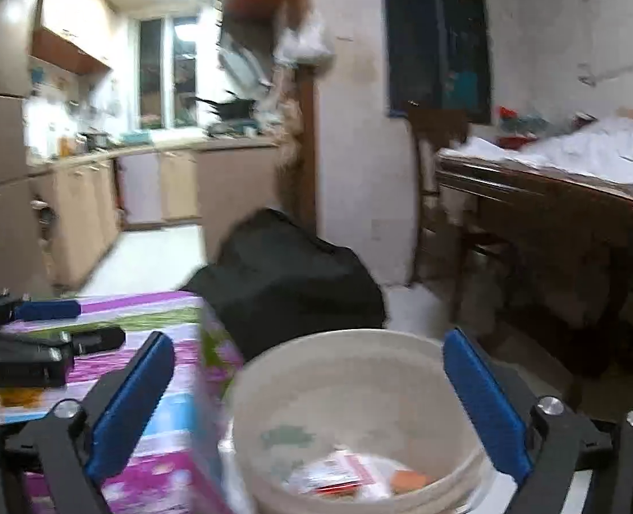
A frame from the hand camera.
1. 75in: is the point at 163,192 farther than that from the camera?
yes
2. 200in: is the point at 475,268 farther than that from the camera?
no
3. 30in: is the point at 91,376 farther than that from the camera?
no
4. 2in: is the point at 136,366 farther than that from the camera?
yes
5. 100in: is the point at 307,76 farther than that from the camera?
no
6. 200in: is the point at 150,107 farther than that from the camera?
no
